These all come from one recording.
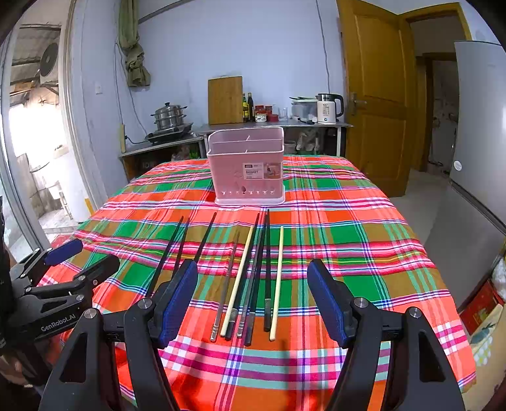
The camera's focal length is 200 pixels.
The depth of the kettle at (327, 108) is 127.3 cm.
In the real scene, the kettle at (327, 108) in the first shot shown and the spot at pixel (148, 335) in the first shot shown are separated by 154.6 cm, point to point.
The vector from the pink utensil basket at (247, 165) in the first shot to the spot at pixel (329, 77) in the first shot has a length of 177.2 cm.
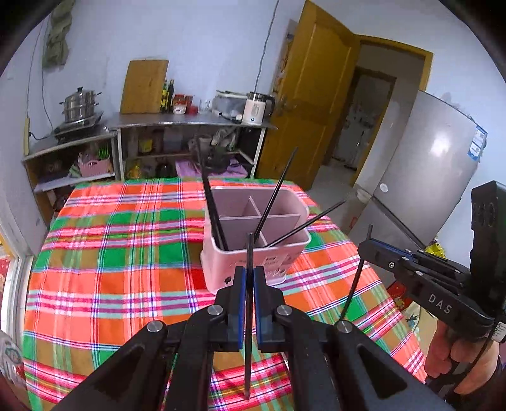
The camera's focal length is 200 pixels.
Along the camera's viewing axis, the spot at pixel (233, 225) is 26.4 cm out.
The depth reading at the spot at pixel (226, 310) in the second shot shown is 8.0 cm.
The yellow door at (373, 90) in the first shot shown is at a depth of 125.0 cm.
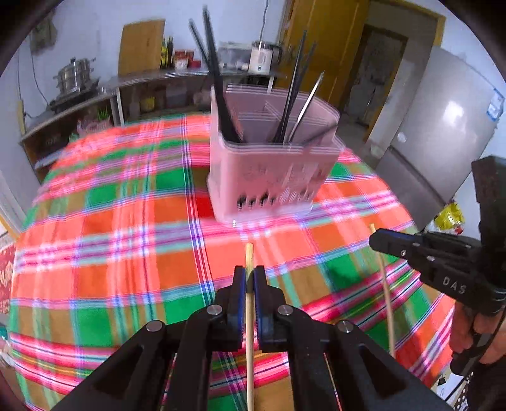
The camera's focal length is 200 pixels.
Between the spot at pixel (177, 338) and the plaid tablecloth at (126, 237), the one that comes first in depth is the spot at pixel (177, 338).
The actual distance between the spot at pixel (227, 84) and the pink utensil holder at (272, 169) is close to 148.8 cm.
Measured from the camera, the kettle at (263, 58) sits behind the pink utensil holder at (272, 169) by 73.2 cm.
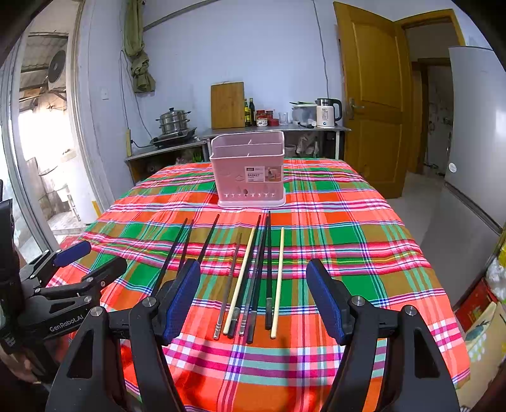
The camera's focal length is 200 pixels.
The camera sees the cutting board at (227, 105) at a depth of 157.0 cm.
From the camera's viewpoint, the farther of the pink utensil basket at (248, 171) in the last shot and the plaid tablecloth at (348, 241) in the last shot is the pink utensil basket.
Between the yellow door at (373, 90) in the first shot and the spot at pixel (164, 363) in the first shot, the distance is 191.9 cm.
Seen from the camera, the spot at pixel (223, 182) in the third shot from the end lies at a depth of 57.1 cm.
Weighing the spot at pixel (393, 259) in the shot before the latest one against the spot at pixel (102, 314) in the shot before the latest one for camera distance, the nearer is the spot at pixel (102, 314) in the shot before the latest one.
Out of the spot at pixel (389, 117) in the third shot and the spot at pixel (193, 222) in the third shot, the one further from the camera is the spot at pixel (389, 117) in the third shot.
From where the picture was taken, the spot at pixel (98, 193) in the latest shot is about 115.6 cm away.
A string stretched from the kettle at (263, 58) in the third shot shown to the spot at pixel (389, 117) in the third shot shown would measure 221.7 cm.
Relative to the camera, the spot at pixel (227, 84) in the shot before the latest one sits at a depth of 125.2 cm.
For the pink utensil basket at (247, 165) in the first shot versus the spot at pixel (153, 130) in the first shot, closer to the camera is the pink utensil basket at (247, 165) in the first shot.
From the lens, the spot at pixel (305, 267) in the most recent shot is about 25.1 cm away.
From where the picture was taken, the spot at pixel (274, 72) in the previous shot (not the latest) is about 107.9 cm away.
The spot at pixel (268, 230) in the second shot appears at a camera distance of 29.7 cm.
